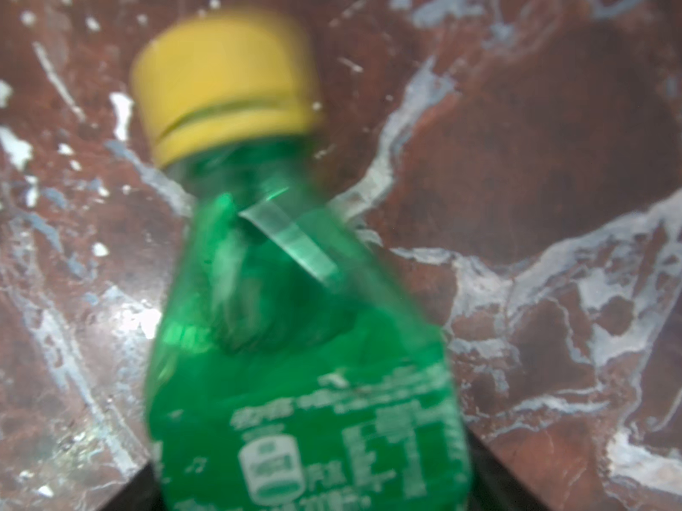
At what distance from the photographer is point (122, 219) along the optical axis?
7.4cm

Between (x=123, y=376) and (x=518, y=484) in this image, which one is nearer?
(x=518, y=484)

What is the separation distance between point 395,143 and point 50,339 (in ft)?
0.371

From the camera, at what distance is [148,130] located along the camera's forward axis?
68 mm

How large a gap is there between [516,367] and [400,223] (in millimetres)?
64

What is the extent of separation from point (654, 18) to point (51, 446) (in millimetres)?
209

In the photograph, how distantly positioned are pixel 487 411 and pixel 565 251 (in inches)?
2.24

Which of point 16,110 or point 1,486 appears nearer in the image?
point 16,110

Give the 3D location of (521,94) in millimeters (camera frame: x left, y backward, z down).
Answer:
(-47, -79, -39)

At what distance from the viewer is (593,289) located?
0.098 m

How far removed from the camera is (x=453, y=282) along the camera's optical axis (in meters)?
0.091

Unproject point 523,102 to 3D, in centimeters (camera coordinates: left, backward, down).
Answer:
(-4.7, -8.0, -3.8)

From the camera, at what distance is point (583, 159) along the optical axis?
86 mm

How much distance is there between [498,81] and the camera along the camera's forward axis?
7.7 cm

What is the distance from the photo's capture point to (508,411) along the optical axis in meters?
0.107

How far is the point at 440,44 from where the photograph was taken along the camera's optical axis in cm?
7.3
